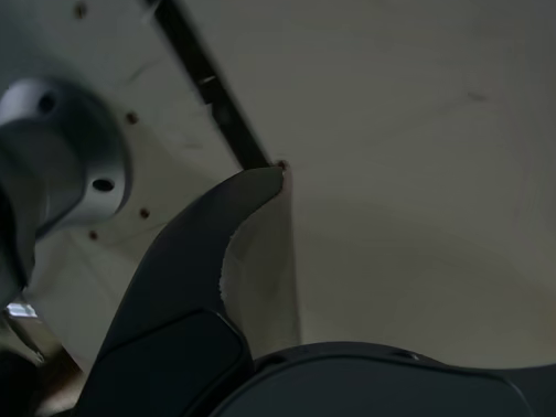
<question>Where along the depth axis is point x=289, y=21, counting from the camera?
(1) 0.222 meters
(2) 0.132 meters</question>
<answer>1</answer>
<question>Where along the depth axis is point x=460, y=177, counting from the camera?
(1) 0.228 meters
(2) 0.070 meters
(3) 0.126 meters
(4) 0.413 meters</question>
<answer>1</answer>
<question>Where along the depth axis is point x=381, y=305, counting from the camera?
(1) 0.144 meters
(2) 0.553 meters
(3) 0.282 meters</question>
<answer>3</answer>
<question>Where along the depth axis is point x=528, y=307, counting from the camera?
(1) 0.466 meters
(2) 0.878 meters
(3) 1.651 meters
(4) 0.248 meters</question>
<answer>4</answer>
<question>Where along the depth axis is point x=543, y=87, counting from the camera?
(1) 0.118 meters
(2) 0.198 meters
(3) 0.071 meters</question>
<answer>2</answer>
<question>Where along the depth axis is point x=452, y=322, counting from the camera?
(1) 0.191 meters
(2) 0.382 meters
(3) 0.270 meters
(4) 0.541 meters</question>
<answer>3</answer>
